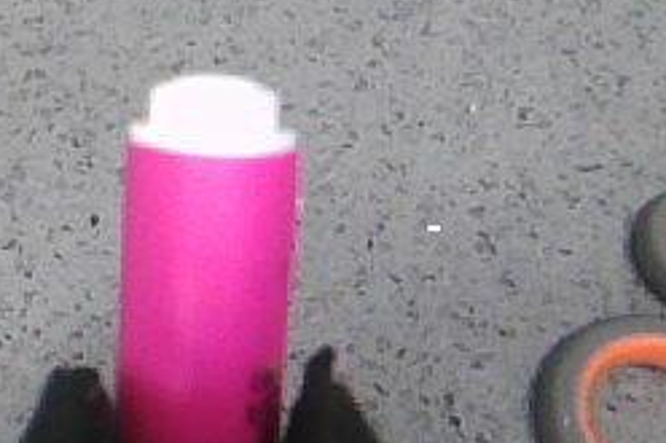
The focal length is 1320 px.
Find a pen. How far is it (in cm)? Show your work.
Position in the image: (210, 167)
Opposite edges: (119, 433), (275, 442)
Size in the image = √((275 - 119)² + (442 - 433)²) = 156 px
Real size ≈ 1.2 cm
Distance = focal length · real size / size in the image = 1320 · 1.2 / 156 = 10.2 cm
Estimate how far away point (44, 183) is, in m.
0.275
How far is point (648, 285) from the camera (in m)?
0.262
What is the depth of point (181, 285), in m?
0.100
